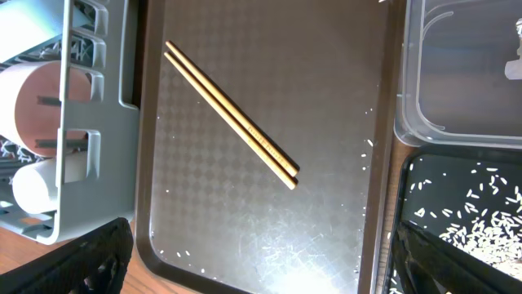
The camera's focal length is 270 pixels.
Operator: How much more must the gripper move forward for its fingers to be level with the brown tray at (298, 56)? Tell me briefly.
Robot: I'd say 22.1 cm.
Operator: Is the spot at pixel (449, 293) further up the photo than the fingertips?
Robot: No.
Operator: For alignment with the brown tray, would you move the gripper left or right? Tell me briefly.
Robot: Right!
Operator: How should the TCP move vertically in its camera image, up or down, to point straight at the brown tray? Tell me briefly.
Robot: Shift up, then it points at the brown tray.
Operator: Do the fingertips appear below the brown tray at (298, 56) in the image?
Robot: Yes.
